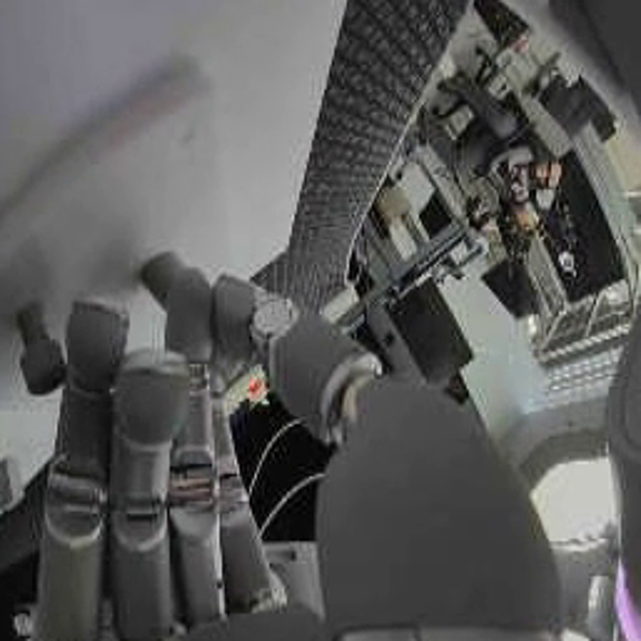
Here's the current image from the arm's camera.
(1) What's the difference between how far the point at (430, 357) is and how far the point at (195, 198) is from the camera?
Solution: 46.8 inches
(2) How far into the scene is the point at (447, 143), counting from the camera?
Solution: 90.5 inches
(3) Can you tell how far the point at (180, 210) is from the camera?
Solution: 4.4 inches
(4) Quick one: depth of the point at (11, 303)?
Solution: 2.7 inches
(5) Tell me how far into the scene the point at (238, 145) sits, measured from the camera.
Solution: 4.3 inches
